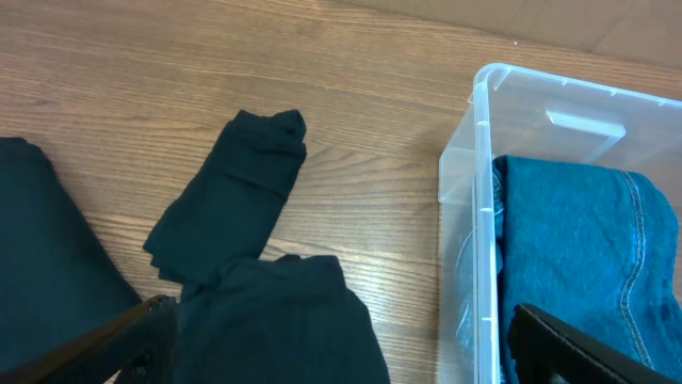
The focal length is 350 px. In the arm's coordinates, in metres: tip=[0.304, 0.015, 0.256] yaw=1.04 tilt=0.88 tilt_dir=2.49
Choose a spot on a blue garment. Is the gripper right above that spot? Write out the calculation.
Blue garment: at (588, 240)
Spot straight below the gripper: (304, 335)
Error right in the image ≈ 0.275 m
Error up in the image ≈ 0.087 m
Image right, in the arm's axes = (cos(yaw), sin(yaw)) = (cos(1.04), sin(1.04)) = (0.506, 0.862)
Image up, in the arm's axes = (-sin(yaw), cos(yaw)) = (-0.862, 0.506)
Move = error right × image right + error up × image up = 0.275 × (0.506, 0.862) + 0.087 × (-0.862, 0.506) = (0.064, 0.281) m
New position = tip + move = (0.304, 0.015) + (0.064, 0.281) = (0.368, 0.296) m
Length of the move = √(0.064² + 0.281²) = 0.288 m
Lined up (within 0.02 m)? 0.288 ≥ 0.02, so no
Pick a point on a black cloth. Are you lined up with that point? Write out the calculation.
Black cloth: at (67, 293)
Spot straight below the gripper: (304, 335)
Error right in the image ≈ -0.196 m
Error up in the image ≈ 0.029 m
Image right, in the arm's axes = (cos(yaw), sin(yaw)) = (cos(1.04), sin(1.04)) = (0.506, 0.862)
Image up, in the arm's axes = (-sin(yaw), cos(yaw)) = (-0.862, 0.506)
Move = error right × image right + error up × image up = -0.196 × (0.506, 0.862) + 0.029 × (-0.862, 0.506) = (-0.124, -0.154) m
New position = tip + move = (0.304, 0.015) + (-0.124, -0.154) = (0.180, -0.139) m
Length of the move = √((-0.124)² + (-0.154)²) = 0.198 m
Lined up (within 0.02 m)? 0.198 ≥ 0.02, so no
